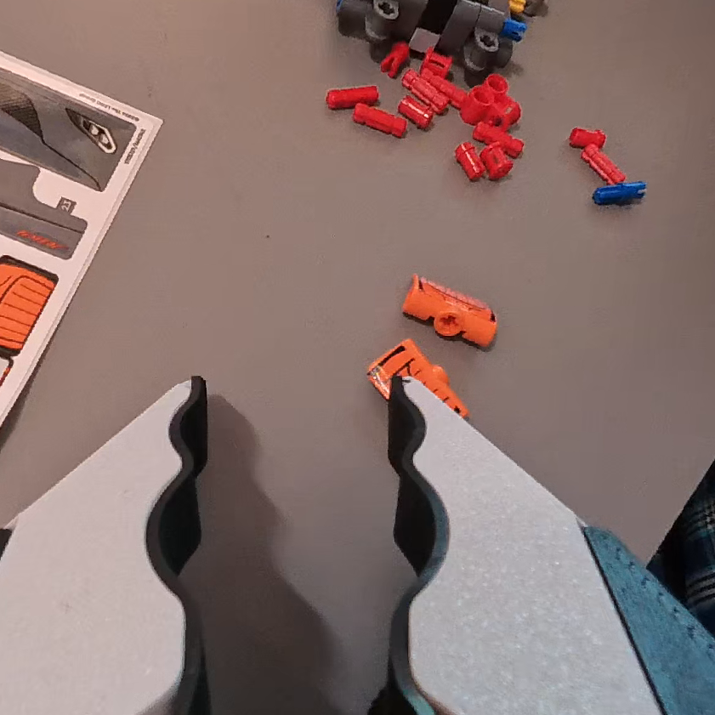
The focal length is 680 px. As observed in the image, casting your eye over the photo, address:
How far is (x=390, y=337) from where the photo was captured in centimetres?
18.2

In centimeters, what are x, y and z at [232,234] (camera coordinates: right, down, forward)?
(-3.4, -3.0, 18.1)

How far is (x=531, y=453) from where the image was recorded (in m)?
0.18

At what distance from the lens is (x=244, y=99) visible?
202 mm

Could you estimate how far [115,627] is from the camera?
0.07 m

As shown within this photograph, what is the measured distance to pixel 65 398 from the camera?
0.484 ft

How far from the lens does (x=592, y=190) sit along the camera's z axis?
0.23m

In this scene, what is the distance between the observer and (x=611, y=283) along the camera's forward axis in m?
0.22

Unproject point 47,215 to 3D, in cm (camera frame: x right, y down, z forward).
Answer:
(-7.7, -3.3, 16.6)

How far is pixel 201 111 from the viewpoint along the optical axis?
195 millimetres

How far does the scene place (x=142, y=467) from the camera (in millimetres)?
101
